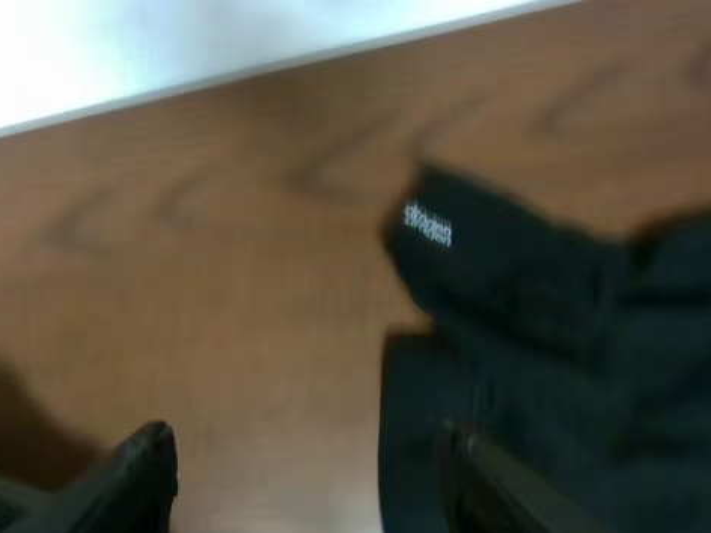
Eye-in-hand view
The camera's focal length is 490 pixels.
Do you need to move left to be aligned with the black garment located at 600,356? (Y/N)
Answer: N.
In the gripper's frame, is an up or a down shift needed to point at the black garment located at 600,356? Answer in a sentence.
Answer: The gripper should go down.
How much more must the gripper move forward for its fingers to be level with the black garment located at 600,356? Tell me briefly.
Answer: 21.8 cm forward.
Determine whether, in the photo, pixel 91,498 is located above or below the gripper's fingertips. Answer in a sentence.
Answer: In the photo, pixel 91,498 is below the gripper's fingertips.
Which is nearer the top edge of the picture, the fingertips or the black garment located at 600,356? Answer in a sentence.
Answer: The black garment located at 600,356 is closer to the top edge than the fingertips.
